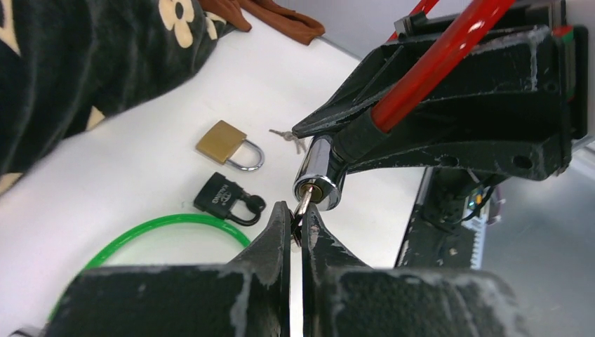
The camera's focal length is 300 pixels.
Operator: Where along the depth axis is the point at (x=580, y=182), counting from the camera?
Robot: about 0.671 m
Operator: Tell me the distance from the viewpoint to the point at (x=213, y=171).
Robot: about 0.459 m
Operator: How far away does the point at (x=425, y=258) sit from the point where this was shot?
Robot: about 0.470 m
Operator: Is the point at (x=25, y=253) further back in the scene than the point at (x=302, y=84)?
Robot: no
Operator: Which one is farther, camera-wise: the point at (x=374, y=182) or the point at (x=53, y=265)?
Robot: the point at (x=374, y=182)
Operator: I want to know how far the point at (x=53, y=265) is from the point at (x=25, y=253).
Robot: about 0.034 m
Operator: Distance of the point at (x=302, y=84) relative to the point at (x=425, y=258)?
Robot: about 0.390 m
